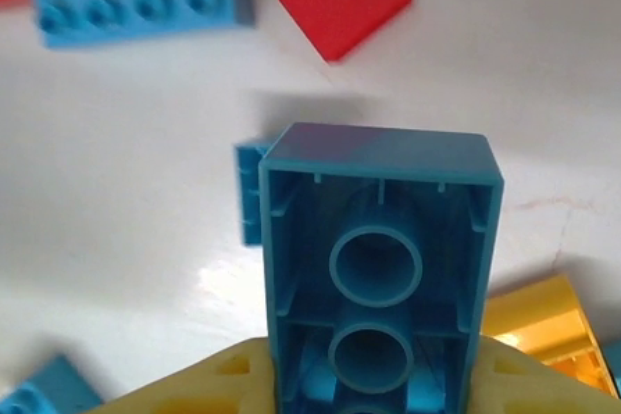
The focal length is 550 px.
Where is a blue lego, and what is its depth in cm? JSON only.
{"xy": [381, 217], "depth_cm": 7.7}
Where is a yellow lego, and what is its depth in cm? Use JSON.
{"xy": [538, 318], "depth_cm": 16.6}
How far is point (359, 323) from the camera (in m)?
0.080
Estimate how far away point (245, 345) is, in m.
0.088
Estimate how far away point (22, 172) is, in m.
0.199
